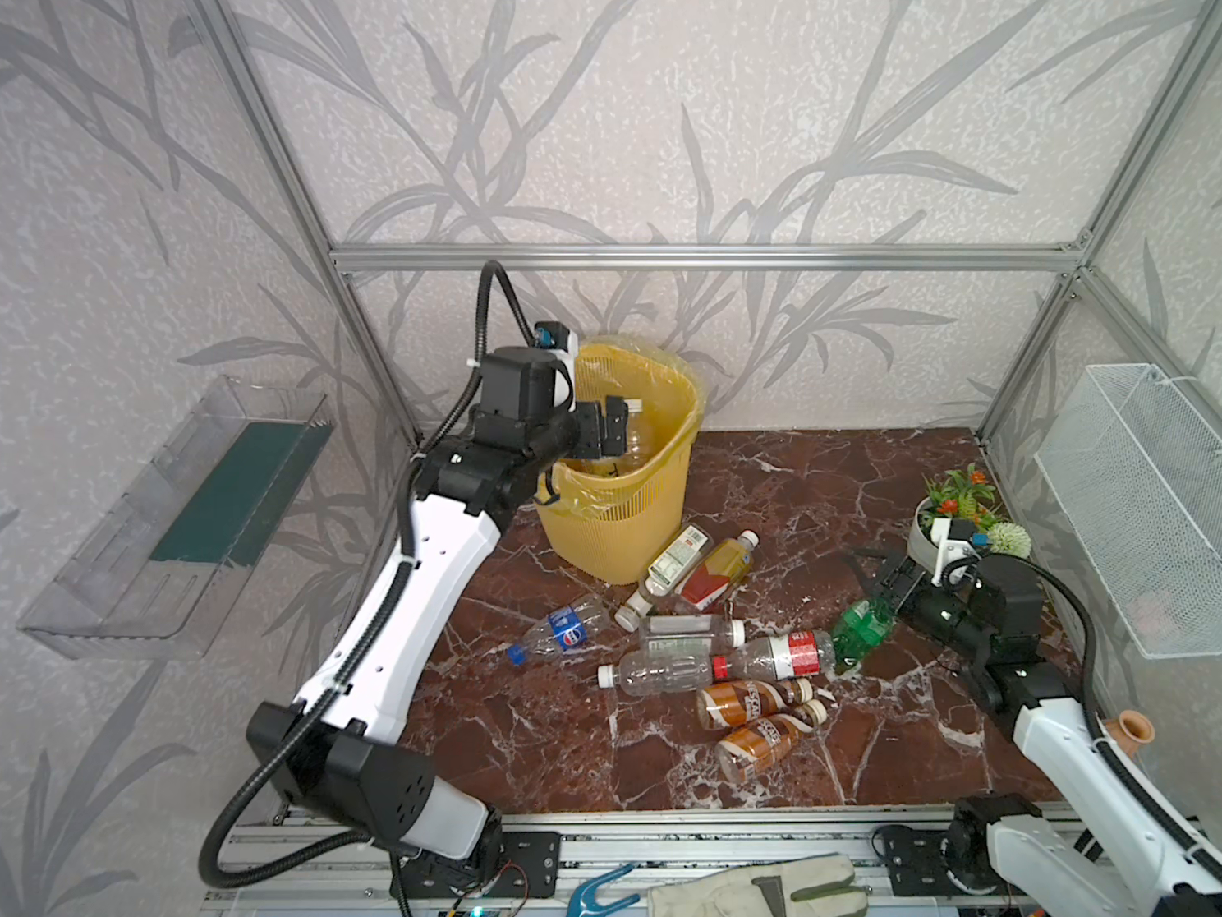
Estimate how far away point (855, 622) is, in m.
0.933
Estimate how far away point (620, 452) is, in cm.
67.9
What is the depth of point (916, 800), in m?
0.806
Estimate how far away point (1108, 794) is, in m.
0.482
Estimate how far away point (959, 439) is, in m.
1.225
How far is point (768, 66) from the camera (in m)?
0.785
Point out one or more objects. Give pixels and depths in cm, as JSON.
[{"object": "white green work glove", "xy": [776, 916], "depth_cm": 70.7}, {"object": "white wire mesh basket", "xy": [1196, 550], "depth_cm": 63.7}]
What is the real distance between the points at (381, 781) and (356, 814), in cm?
3.9
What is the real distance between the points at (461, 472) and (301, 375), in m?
0.603
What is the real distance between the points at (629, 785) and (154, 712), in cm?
55.7
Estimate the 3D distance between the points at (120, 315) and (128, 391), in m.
0.078
